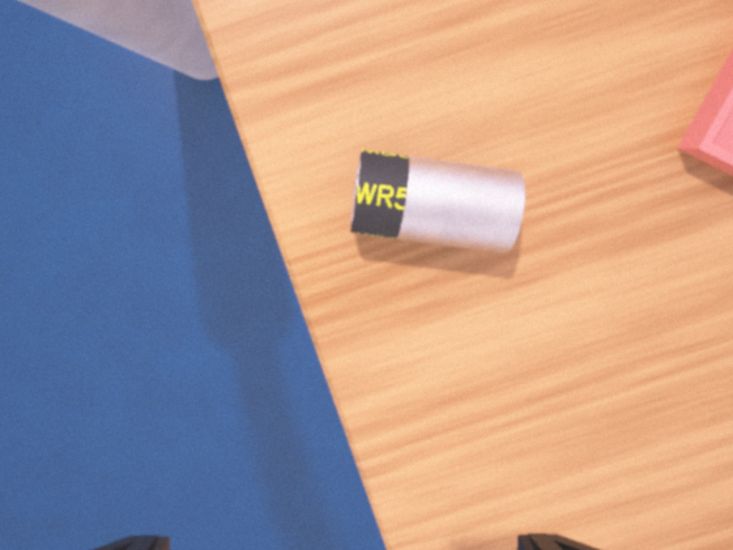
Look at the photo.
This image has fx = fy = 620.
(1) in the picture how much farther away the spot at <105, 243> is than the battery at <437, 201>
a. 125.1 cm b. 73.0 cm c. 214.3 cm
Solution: b
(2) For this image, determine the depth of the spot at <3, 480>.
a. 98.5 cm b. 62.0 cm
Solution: a
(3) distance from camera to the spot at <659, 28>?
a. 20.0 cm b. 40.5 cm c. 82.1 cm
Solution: a
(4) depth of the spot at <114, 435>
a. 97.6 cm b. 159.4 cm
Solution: a
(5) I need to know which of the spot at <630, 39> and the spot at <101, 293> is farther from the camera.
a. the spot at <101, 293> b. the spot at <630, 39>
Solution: a
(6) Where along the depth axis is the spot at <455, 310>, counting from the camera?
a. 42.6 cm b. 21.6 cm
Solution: b
